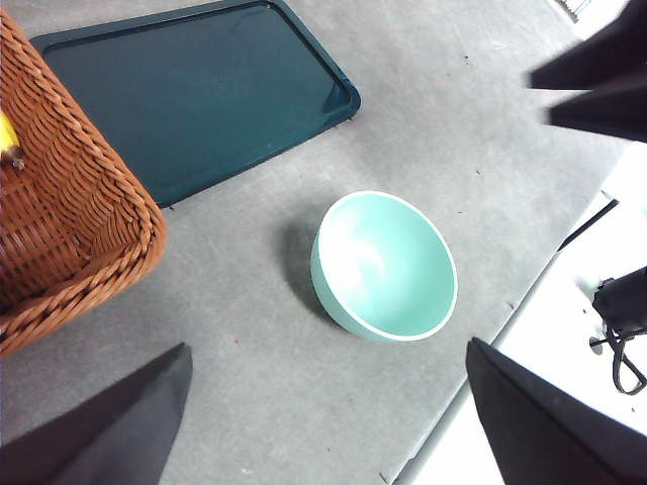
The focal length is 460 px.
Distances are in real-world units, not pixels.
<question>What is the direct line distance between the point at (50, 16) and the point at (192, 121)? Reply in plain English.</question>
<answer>That's roughly 13.7 cm.</answer>
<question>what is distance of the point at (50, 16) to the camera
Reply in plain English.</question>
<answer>36.7 cm.</answer>
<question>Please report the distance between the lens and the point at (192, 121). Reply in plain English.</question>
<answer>It's about 38.2 cm away.</answer>
